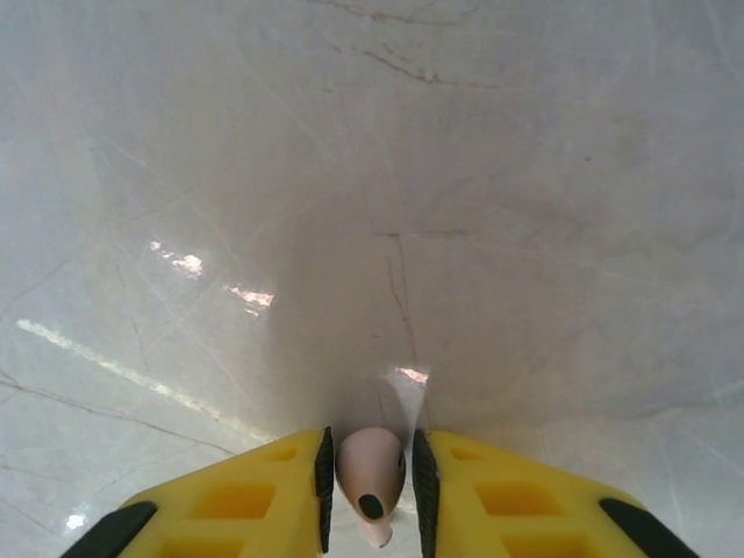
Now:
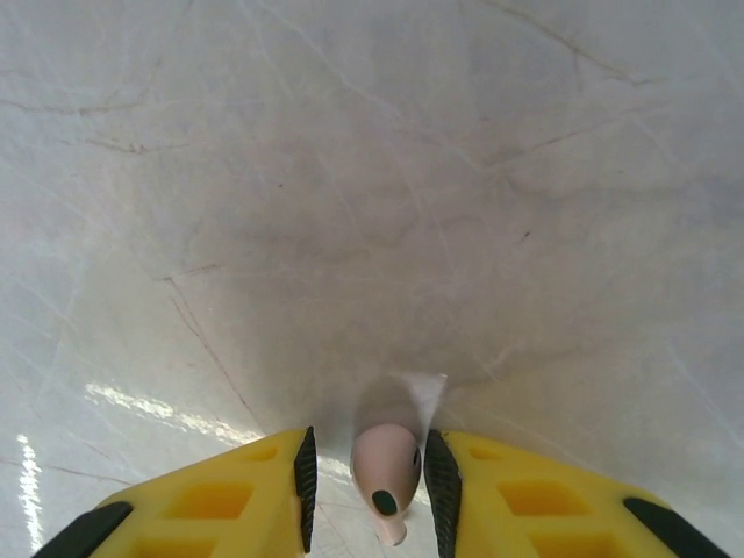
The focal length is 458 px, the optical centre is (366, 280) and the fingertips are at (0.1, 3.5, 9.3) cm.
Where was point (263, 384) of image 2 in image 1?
[455, 371]
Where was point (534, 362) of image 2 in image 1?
out of view
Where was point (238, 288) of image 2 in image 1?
[479, 262]
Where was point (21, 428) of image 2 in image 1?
[117, 371]
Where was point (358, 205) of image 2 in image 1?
[668, 199]
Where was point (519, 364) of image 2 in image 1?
out of view
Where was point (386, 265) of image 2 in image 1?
[666, 269]
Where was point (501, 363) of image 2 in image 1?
out of view
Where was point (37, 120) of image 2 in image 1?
[310, 12]
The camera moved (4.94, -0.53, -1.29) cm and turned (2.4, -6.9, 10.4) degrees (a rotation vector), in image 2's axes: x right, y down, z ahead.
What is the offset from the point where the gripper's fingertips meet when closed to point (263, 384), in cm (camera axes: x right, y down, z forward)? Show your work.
Same point in image 1: (455, 371)
Lens distortion: small
Corrected for the turn = (455, 371) rotated by (-2.4, 6.9, -10.4) degrees = (532, 371)
Shift in x = 532 - 263 = 269 px
Pixels from centre = 532 - 366 = 166 px
Depth = (focal length × move right - pixels from centre × move ahead) / shift = (458 × 4.94 - 166 × (-1.29)) / 269 = (2262.52 - (-214.14)) / 269 = 2476.66 / 269 = 9.2 cm
Right of the camera = (x - centre x) × depth / focal length = (263 - 366) × 9.2 / 458 = -2.1 cm
Down from the camera = (y - centre y) × depth / focal length = (384 - 280) × 9.2 / 458 = 2.1 cm
Offset = (right, down, depth) - fingertips = (-2.1, 2.1, 9.2) - (0.1, 3.5, 9.3) = (-2.2, -1.4, -0.1) cm
Between the fingers? maybe
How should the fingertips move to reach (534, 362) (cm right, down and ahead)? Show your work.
Same point in image 1: out of view, so can't triangulate
Depth ≈ 7.9 cm
Right of the camera = (x - centre x) × depth / focal length = (534 - 366) × 7.9 / 458 = 2.9 cm
Down from the camera = (y - centre y) × depth / focal length = (362 - 280) × 7.9 / 458 = 1.4 cm
Offset = (right, down, depth) - fingertips = (2.9, 1.4, 7.9) - (0.1, 3.5, 9.3) = (2.8, -2.1, -1.4) cm
Between the fingers? no
